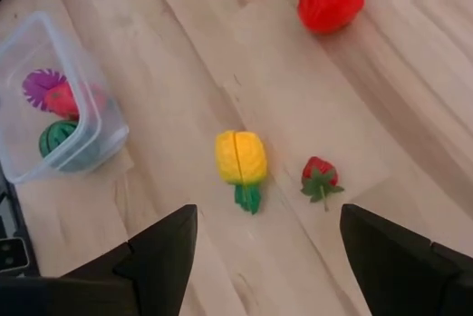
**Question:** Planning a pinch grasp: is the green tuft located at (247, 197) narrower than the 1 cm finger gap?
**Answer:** no

